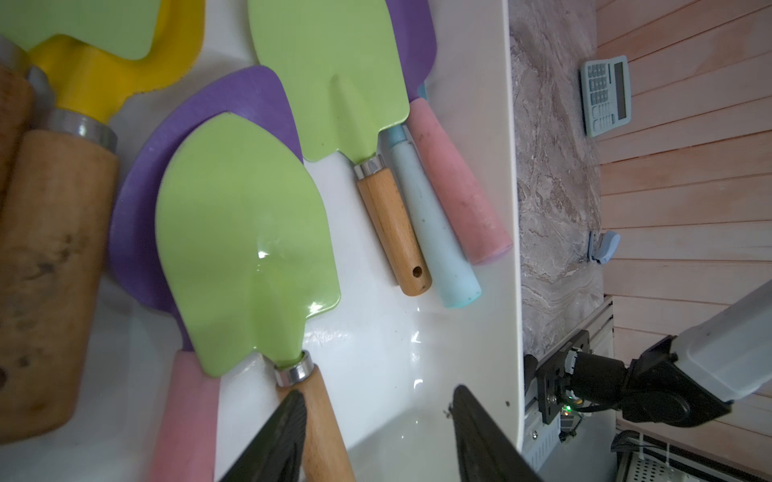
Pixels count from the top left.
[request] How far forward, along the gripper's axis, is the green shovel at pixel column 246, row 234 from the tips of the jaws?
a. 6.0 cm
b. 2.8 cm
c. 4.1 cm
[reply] c.
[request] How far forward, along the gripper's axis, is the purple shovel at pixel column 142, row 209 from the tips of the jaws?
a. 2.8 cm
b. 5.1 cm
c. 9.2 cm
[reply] a.
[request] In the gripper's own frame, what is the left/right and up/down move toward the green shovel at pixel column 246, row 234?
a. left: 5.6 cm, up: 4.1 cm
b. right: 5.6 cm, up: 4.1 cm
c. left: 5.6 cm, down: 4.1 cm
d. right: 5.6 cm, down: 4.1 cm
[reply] a.
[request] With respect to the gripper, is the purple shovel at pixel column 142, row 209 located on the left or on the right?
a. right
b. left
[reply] b.
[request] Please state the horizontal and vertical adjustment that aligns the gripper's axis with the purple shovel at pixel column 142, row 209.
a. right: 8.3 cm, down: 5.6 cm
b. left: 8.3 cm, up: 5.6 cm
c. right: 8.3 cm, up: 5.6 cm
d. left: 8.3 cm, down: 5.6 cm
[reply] b.
